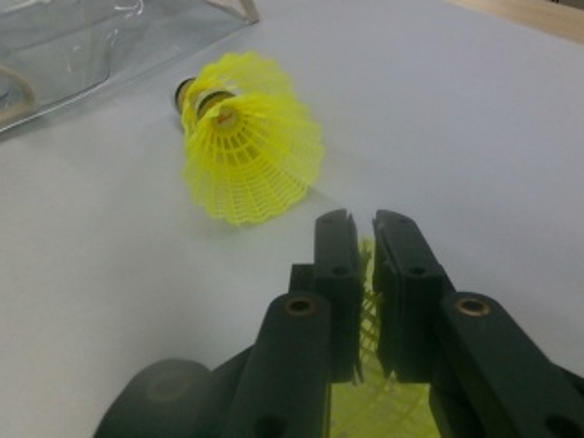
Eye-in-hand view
**Question:** Planning a pinch grasp on the shuttlecock at (252,132): how wide is it? A rough figure will do.
**Answer:** Roughly 66 millimetres.

**Question:** What is the depth value of the shuttlecock at (252,132)? A rough figure will do.
**Answer:** Roughly 215 millimetres.

